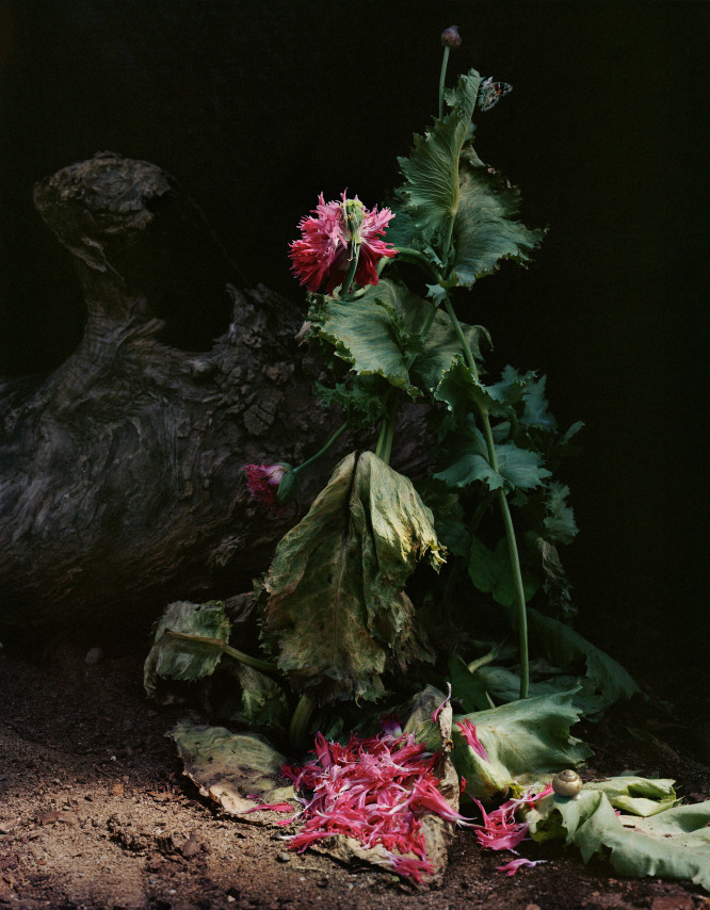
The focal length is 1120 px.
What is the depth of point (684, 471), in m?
1.275
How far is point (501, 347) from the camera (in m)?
1.312
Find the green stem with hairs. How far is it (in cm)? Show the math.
Position in the image: (502, 507)
Edge pixels: (448, 299), (525, 696)
Size in the image = sqrt((525 - 448)^2 + (696 - 299)^2) = 404 px
Real size ≈ 36.0 cm
Distance = focal length * real size / size in the image = 1120 * 36.0 / 404 = 99.8 cm
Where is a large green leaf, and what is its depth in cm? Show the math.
Position in the image: (349, 582)
Edge pixels: (317, 695), (383, 462)
Size in the image = sqrt((383 - 317)^2 + (695 - 462)^2) = 242 px
Real size ≈ 20.6 cm
Distance = focal length * real size / size in the image = 1120 * 20.6 / 242 = 95.3 cm
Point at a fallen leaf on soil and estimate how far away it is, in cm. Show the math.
Position in the image: (232, 768)
Edge pixels: (174, 728), (294, 811)
Size in the image = sqrt((294 - 174)^2 + (811 - 728)^2) = 146 px
Real size ≈ 12.7 cm
Distance = focal length * real size / size in the image = 1120 * 12.7 / 146 = 97.4 cm
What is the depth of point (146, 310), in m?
1.174
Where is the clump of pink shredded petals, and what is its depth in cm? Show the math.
Position in the image: (371, 796)
Edge pixels: (281, 770), (467, 822)
Size in the image = sqrt((467 - 281)^2 + (822 - 770)^2) = 193 px
Real size ≈ 15.6 cm
Distance = focal length * real size / size in the image = 1120 * 15.6 / 193 = 90.5 cm
